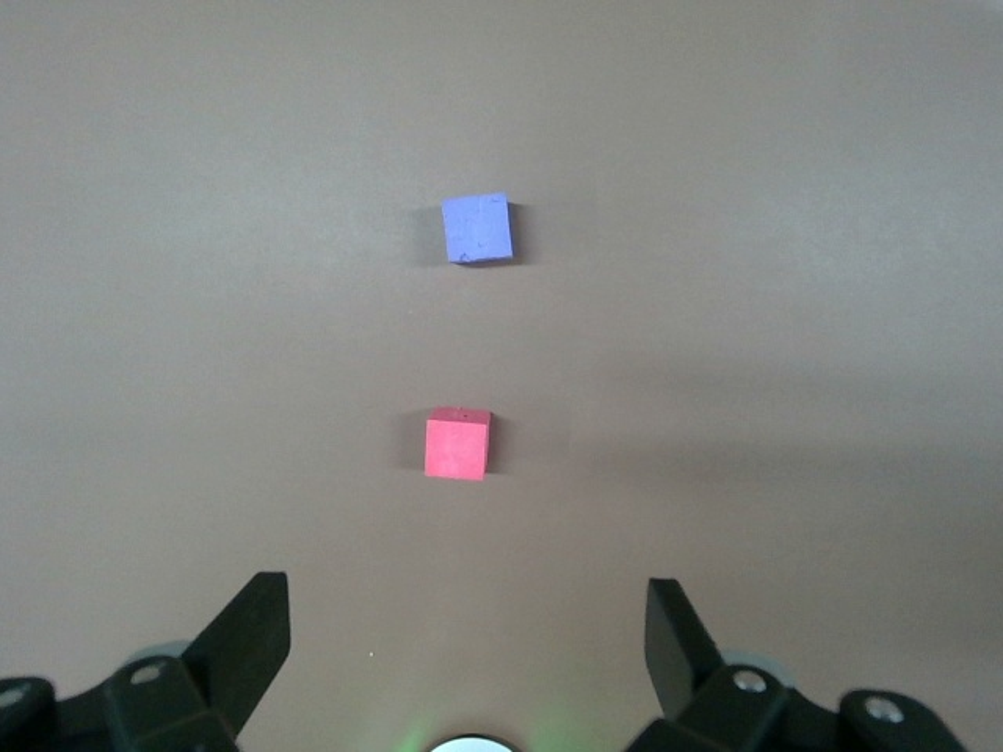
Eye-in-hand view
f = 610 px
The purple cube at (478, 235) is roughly 6.0 cm across.
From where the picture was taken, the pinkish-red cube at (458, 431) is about 60.9 cm away.
